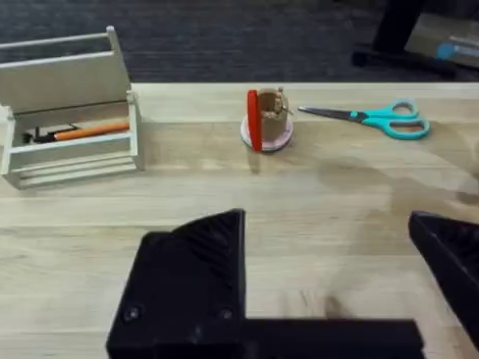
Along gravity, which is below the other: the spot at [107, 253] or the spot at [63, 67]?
The spot at [107, 253] is lower.
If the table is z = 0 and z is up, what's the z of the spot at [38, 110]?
It's 1.7 inches up.
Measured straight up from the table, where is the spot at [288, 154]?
Its height is 0.0 inches.
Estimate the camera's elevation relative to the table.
It's 18.6 inches up.
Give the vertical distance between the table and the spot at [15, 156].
It's 1.5 inches up.
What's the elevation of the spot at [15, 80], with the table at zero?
Its height is 3.9 inches.
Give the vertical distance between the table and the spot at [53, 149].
It's 1.5 inches up.
